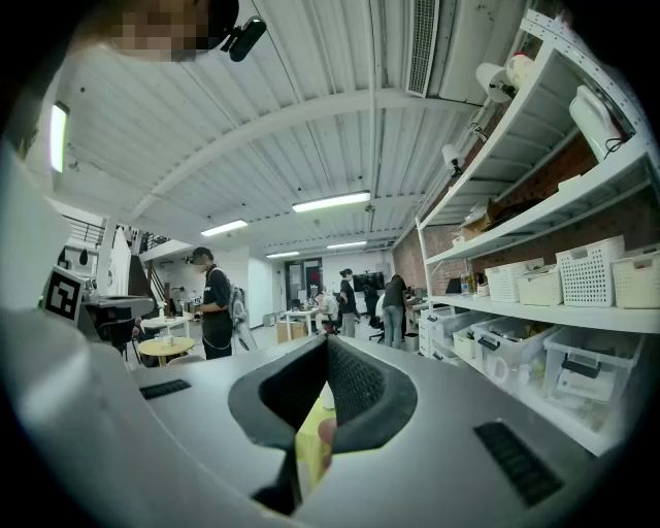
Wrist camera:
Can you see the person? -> yes
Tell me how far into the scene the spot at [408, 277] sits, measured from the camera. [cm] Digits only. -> 422
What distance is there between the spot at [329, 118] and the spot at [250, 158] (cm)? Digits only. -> 112
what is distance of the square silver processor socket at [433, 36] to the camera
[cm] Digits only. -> not in frame
